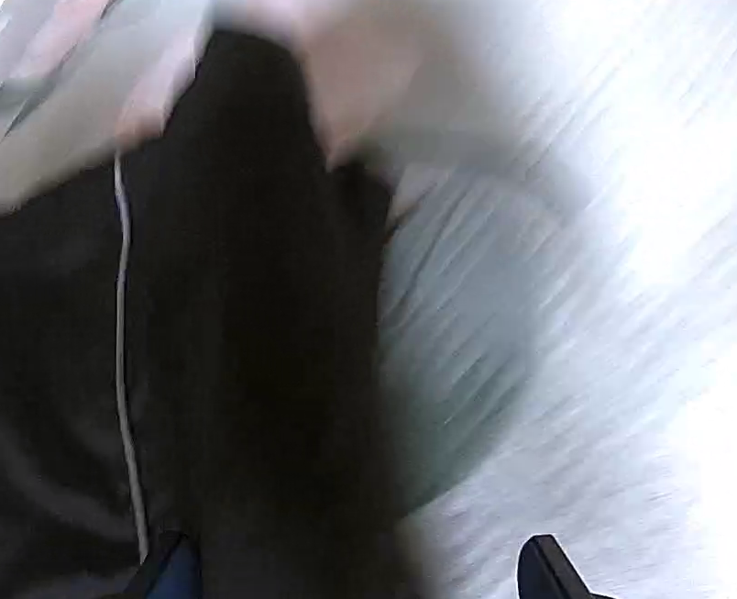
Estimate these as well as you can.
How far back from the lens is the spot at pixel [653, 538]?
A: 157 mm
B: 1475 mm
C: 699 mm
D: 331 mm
A
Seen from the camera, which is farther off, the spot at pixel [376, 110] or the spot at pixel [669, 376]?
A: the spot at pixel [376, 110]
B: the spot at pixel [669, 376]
A
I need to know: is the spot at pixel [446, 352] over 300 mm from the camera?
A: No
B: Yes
A
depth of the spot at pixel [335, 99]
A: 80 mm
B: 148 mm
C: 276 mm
C
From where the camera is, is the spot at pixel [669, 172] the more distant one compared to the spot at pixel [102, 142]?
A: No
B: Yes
A
